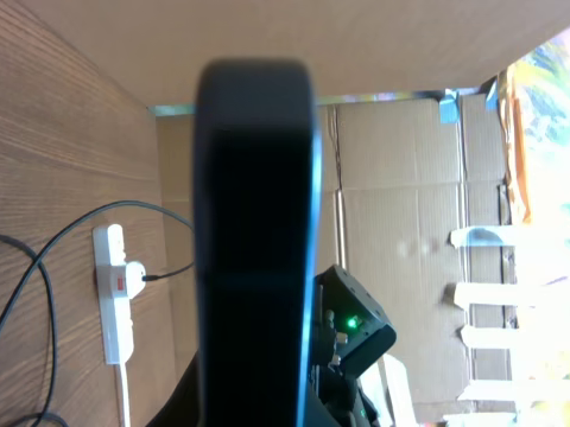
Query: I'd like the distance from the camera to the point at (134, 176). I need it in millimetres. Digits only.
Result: 739
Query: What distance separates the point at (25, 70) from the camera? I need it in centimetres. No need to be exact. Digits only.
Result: 40
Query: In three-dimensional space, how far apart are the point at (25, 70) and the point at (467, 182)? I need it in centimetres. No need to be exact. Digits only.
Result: 94
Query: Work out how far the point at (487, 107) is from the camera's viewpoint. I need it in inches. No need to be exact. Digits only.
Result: 38
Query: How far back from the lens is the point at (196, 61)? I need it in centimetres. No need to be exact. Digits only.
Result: 62
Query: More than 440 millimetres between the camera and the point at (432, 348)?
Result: Yes.
